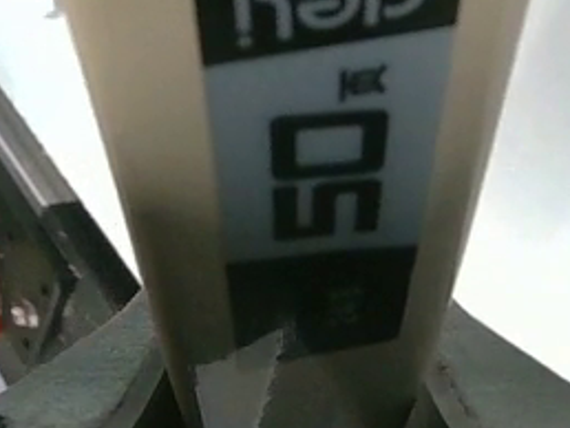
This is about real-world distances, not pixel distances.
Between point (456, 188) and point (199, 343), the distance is 2.9 cm.
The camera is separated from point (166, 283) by 7.5 cm.
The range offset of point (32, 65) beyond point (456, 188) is 36.4 cm.
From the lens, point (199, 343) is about 8.3 cm away.
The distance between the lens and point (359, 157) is 6.7 cm.
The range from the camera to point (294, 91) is 6.0 cm.
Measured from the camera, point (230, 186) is 6.7 cm away.
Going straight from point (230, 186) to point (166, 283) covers 1.3 cm.
